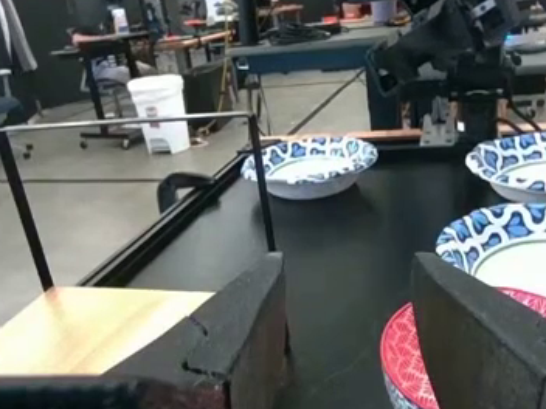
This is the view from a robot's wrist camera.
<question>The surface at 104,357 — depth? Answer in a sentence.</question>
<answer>In camera coordinates, the surface at 104,357 has a depth of 337mm.</answer>
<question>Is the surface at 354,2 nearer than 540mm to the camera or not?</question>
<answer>No.</answer>
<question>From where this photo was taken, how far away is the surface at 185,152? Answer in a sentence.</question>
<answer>Along the camera's viewing axis, the surface at 185,152 is 4427mm out.</answer>
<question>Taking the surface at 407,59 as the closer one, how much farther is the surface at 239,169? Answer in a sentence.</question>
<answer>The distance from the camera to the surface at 239,169 minus the distance to the surface at 407,59 comes out to 258mm.</answer>
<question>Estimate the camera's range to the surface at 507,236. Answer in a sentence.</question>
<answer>The depth at the surface at 507,236 is 445mm.</answer>
